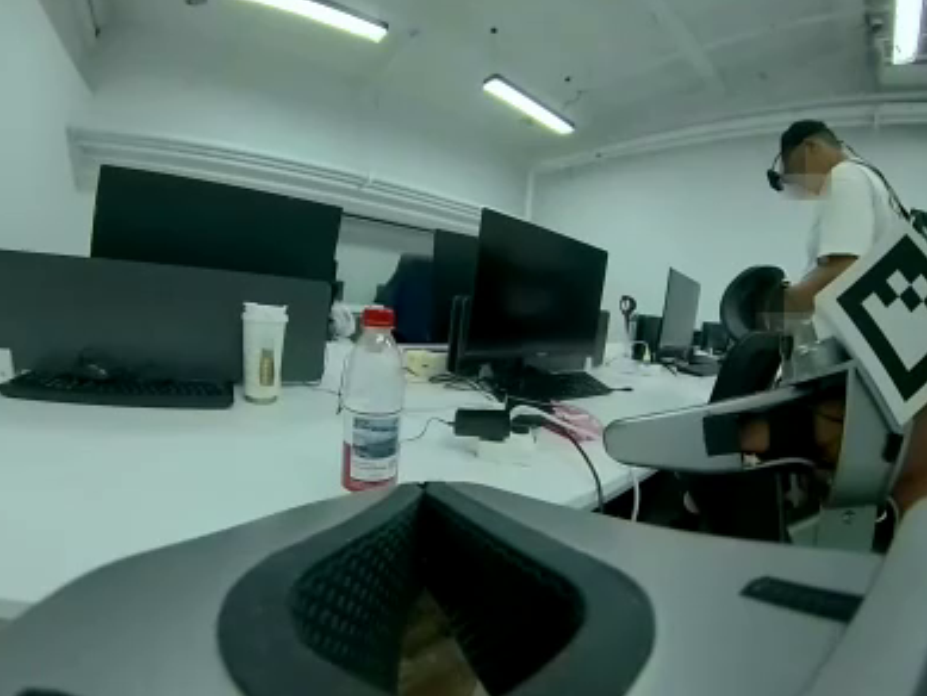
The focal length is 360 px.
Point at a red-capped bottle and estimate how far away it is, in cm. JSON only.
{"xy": [370, 408], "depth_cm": 34.2}
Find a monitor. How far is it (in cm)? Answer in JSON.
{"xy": [210, 220], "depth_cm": 77.2}
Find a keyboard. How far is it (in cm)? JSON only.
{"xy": [117, 394], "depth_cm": 52.2}
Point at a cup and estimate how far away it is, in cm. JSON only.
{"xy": [263, 353], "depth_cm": 64.2}
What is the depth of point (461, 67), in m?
3.012
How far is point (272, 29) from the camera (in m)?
2.513
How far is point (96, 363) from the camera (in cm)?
57.4
